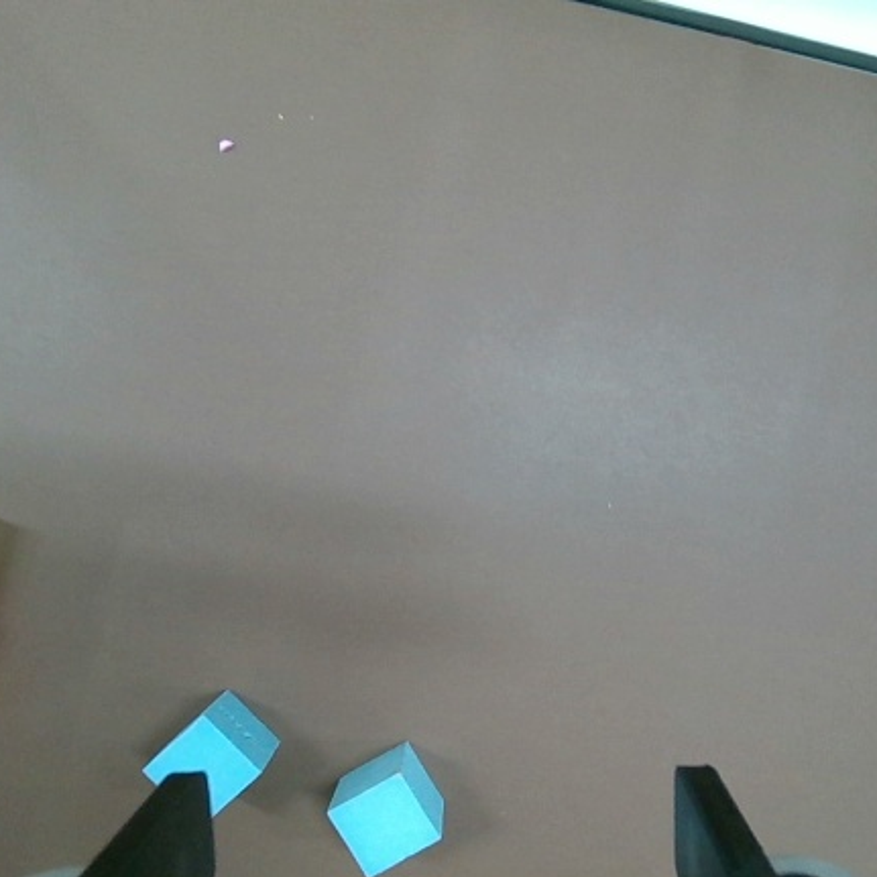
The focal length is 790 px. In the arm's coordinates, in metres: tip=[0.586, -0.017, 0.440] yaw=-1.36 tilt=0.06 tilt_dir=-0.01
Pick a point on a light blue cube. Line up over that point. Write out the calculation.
Light blue cube: pixel (385, 808)
Going straight down, the gripper lands at: (469, 538)
Error right in the image: about -0.062 m
Error up in the image: about -0.187 m
Image right, in the arm's axes = (cos(yaw), sin(yaw)) = (cos(-1.36), sin(-1.36)) = (0.209, -0.978)
Image up, in the arm's axes = (-sin(yaw), cos(yaw)) = (0.978, 0.209)
Move = error right * image right + error up * image up = -0.062 * (0.209, -0.978) + (-0.187) * (0.978, 0.209) = (-0.196, 0.022) m
Goal = tip + move = (0.586, -0.017) + (-0.196, 0.022) = (0.390, 0.005) m
Length of the move = sqrt((-0.196)^2 + 0.022^2) = 0.197 m
Lined up before the move (within 0.02 m)? 0.197 >= 0.02, so no
